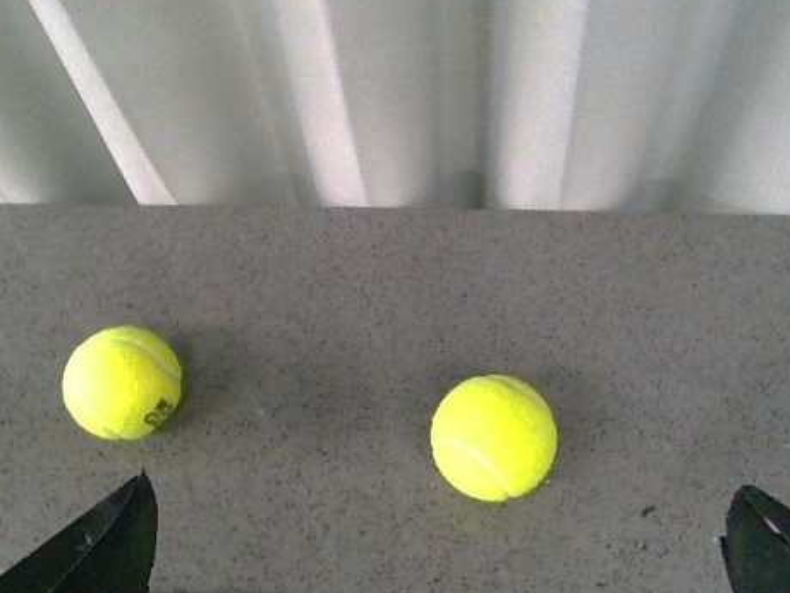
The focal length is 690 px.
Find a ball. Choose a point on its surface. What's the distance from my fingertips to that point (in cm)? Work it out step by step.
Where the fingertips would meet: at (425, 500), depth ~ 10.0 cm
Ball: at (495, 432), depth ~ 34.1 cm
Ahead = object depth - fingertip depth = 34.1 - 10.0 = 24.1 cm
Right of the fingertips ~ 5.4 cm
Down from the fingertips ~ 2.0 cm
Distance = sqrt(ahead**2 + right**2 + down**2) = sqrt(24.1**2 + 5.4**2 + 2.0**2) = 24.8 cm
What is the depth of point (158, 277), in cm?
51.6
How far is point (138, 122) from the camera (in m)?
0.45
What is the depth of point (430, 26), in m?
0.40
